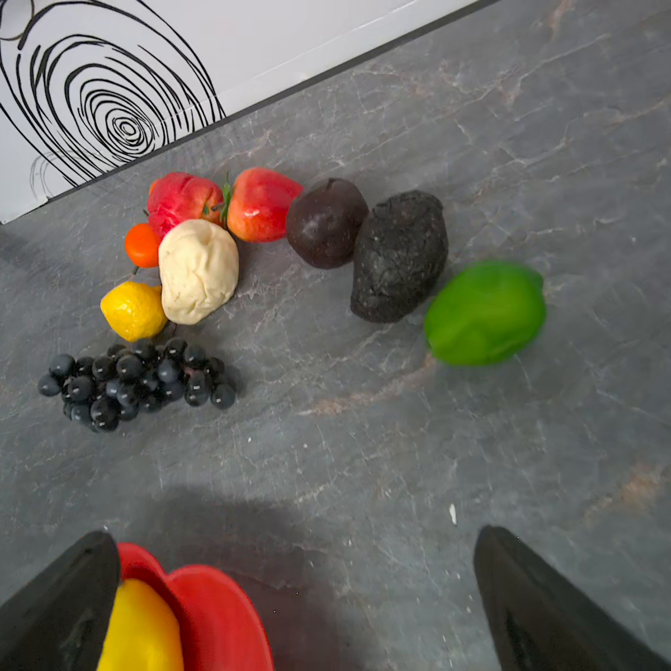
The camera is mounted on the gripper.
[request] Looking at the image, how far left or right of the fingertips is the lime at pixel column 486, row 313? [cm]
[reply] 9.7 centimetres to the right
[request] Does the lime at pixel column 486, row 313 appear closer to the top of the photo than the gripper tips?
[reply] yes
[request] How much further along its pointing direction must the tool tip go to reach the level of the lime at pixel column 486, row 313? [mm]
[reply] approx. 115 millimetres
